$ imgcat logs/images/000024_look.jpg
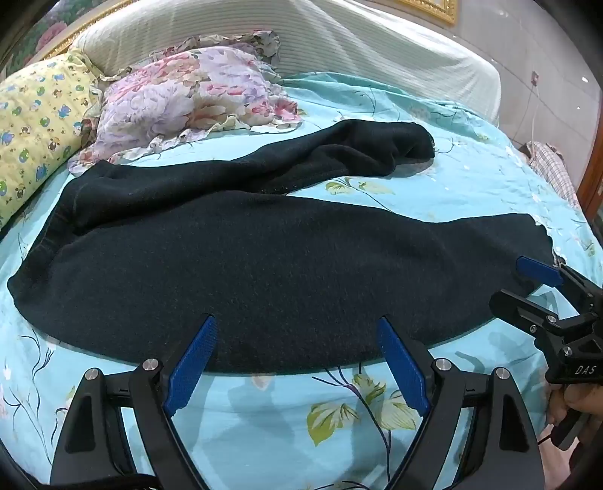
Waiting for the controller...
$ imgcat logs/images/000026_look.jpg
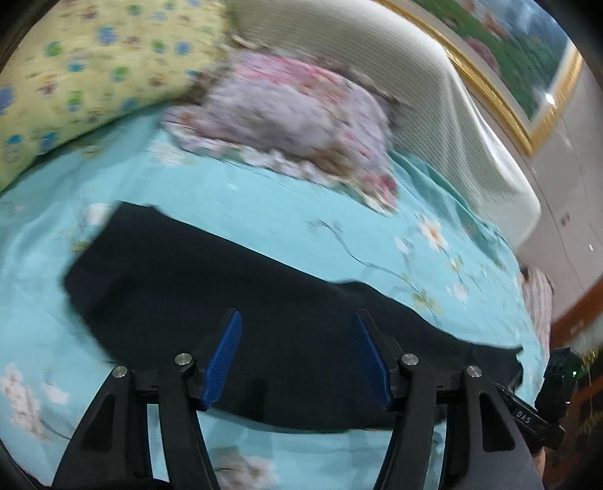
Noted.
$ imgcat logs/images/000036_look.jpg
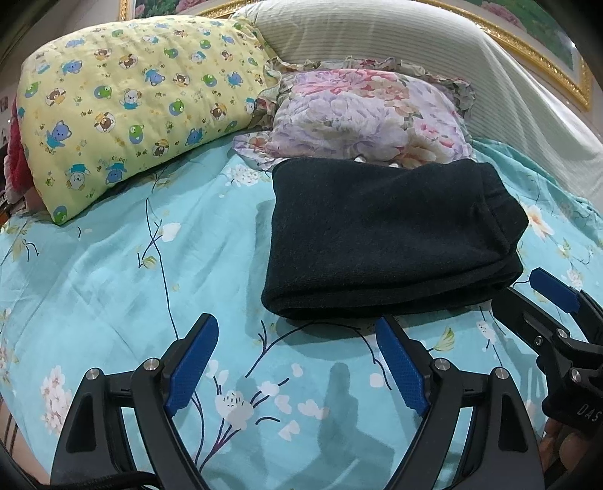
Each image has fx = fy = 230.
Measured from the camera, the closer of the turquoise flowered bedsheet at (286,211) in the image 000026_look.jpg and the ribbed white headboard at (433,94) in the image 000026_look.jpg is the turquoise flowered bedsheet.
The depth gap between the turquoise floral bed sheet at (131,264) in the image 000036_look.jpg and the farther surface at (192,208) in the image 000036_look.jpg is 0.068 meters.
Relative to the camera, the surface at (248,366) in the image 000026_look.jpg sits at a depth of 0.174 meters.
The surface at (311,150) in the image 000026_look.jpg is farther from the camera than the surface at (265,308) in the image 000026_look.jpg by 0.168 meters.
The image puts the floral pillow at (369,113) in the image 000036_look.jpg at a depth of 0.318 meters.
